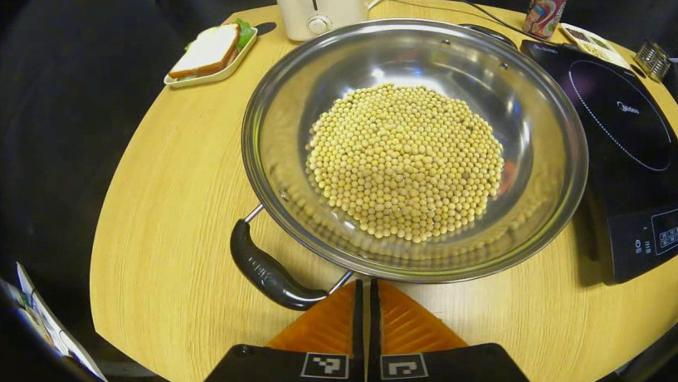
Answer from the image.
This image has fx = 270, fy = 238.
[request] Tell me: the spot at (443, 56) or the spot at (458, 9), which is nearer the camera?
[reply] The spot at (443, 56).
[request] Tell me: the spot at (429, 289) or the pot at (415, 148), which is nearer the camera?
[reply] The spot at (429, 289).
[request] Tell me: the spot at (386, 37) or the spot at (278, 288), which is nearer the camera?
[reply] The spot at (278, 288).
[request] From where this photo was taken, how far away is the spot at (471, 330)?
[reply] 153 millimetres.
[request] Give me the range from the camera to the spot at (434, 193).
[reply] 192 millimetres.
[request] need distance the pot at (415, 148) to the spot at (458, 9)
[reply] 407 millimetres.
